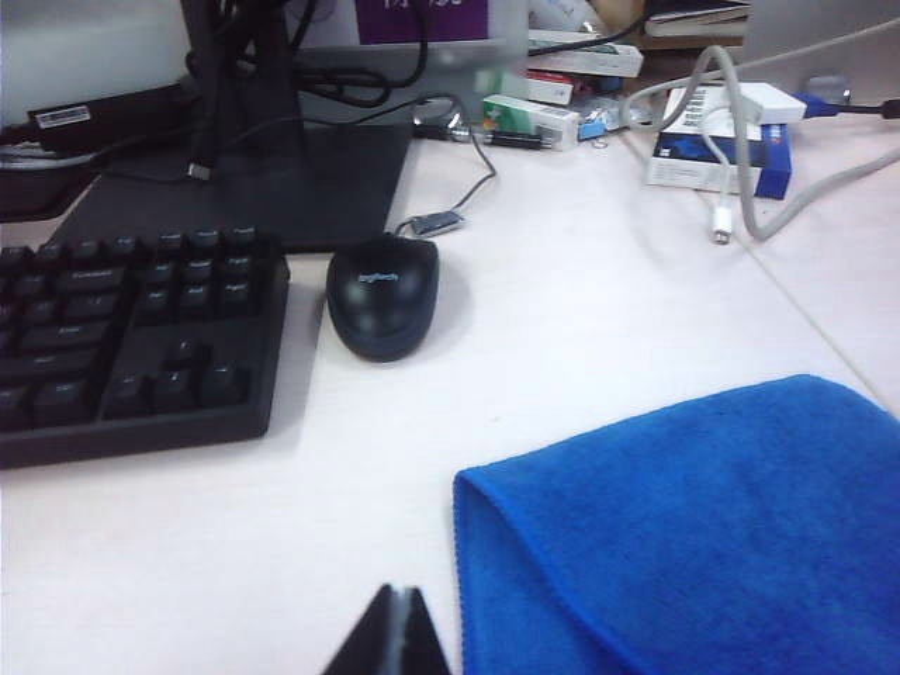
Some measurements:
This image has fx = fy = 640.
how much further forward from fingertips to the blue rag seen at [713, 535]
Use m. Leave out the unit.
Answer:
0.101
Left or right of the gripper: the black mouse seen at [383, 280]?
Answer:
left
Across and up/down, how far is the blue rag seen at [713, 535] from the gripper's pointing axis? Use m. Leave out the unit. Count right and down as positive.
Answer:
(0.097, 0.091)
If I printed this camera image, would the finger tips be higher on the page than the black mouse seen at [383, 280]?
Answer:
no
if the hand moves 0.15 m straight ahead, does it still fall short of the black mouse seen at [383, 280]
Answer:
yes
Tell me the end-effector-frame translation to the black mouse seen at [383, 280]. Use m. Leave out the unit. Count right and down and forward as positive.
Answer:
(-0.034, 0.055, 0.240)
